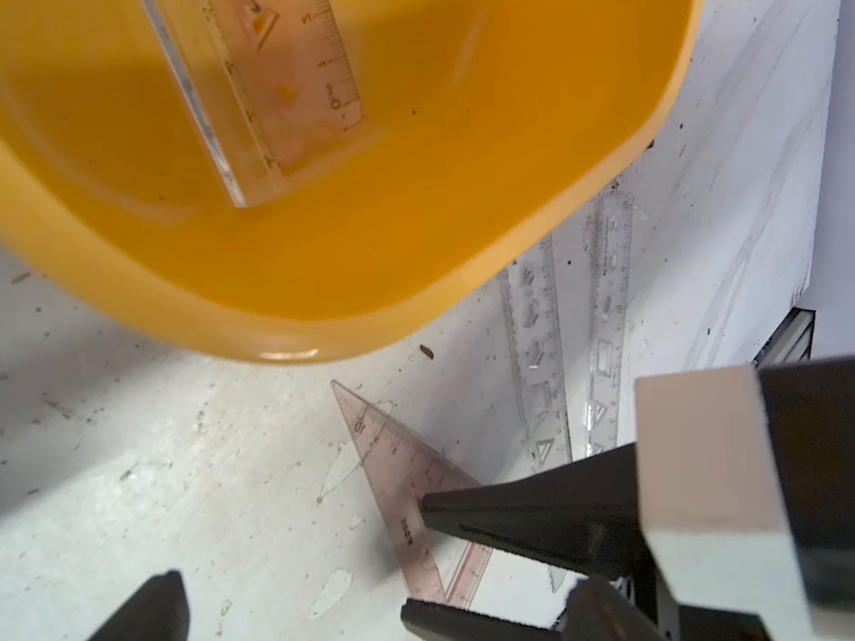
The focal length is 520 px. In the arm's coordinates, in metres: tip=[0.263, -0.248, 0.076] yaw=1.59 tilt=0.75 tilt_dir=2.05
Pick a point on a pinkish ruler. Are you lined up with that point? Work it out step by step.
Pinkish ruler: at (408, 471)
Where the gripper would land, going straight down: (239, 481)
Offset right in the picture ≈ 0.065 m
Offset up in the picture ≈ -0.017 m
Picture right, in the arm's axes = (cos(yaw), sin(yaw)) = (cos(1.59), sin(1.59)) = (-0.019, 1.000)
Picture up, in the arm's axes = (-sin(yaw), cos(yaw)) = (-1.000, -0.019)
Move = offset right × picture right + offset up × picture up = 0.065 × (-0.019, 1.000) + (-0.017) × (-1.000, -0.019) = (0.016, 0.065) m
New position = tip + move = (0.263, -0.248) + (0.016, 0.065) = (0.279, -0.183) m
Length of the move = √(0.016² + 0.065²) = 0.067 m
Lined up (within 0.02 m)? 0.067 ≥ 0.02, so no
